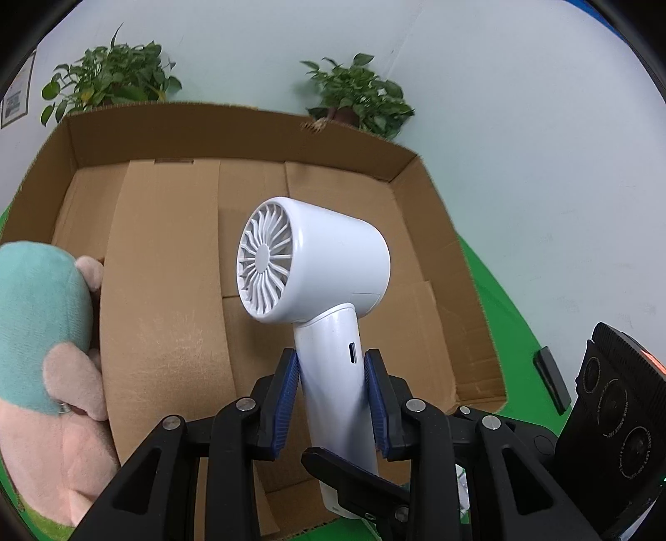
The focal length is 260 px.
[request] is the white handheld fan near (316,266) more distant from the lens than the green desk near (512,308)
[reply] No
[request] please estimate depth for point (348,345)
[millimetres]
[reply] 109mm
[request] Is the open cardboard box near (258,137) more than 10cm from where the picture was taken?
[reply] Yes
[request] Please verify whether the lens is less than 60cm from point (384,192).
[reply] Yes
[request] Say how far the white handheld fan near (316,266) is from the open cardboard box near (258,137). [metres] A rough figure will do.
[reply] 0.21m
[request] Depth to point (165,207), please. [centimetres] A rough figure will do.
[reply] 15cm
